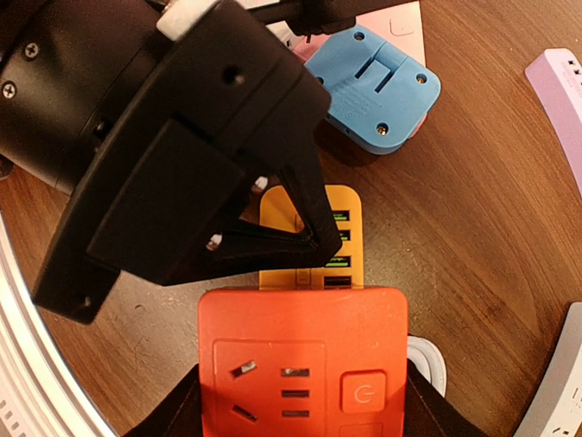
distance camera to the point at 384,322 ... 7.8 cm
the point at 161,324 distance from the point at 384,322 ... 14.2 cm
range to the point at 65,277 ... 4.1 cm
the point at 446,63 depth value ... 19.5 cm
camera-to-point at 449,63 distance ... 19.5 cm
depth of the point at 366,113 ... 14.1 cm
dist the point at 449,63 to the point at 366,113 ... 12.0 cm
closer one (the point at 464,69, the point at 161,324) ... the point at 161,324
